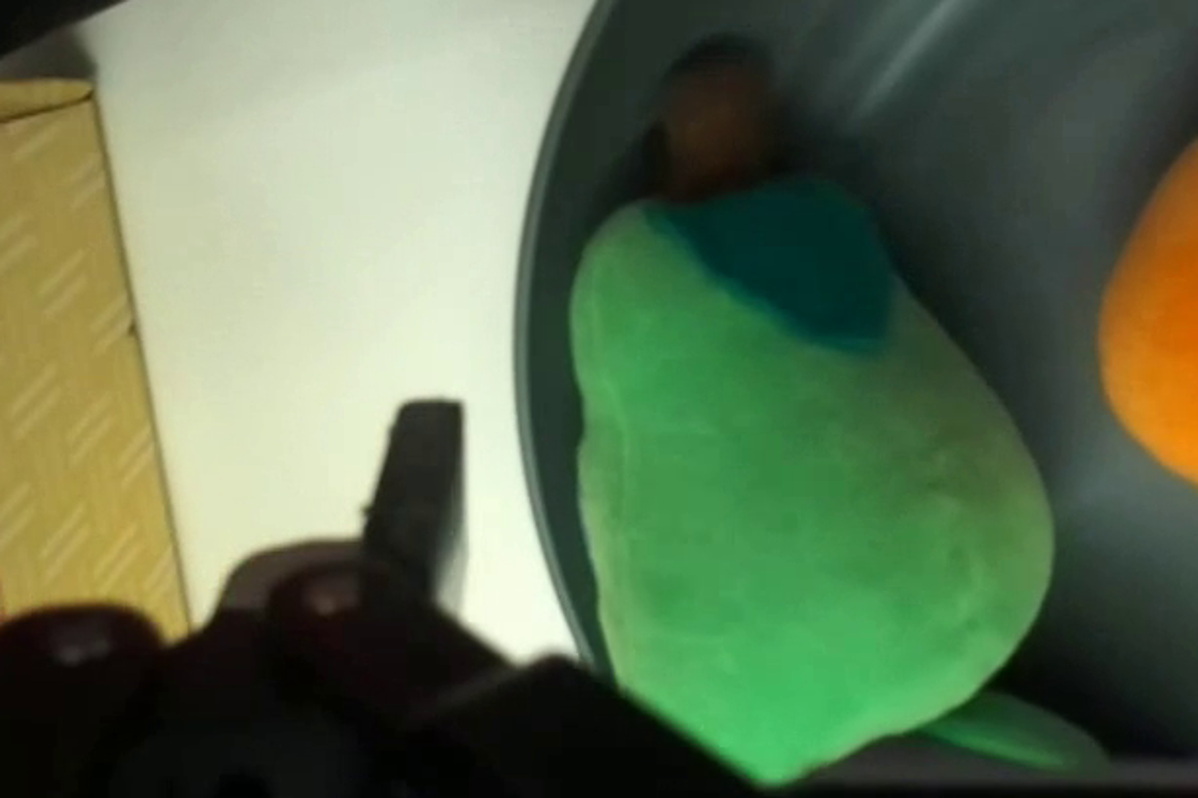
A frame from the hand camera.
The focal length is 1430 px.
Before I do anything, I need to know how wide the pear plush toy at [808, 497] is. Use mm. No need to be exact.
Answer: approximately 50 mm
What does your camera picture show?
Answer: It shows a green, pear-shaped soft item with a teal patch and a brown top, lying in a dark grey round container, with part of an orange object at the right edge.
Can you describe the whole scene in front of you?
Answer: A dark round container fills the right side of my view, holding a green pear-shaped soft item and part of something orange. To its left is a pale surface, with a tan, patterned flat-looking object at the far left. My dark gripper is blurry along the bottom.
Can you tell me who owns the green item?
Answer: No, I can't tell who owns it from the image.
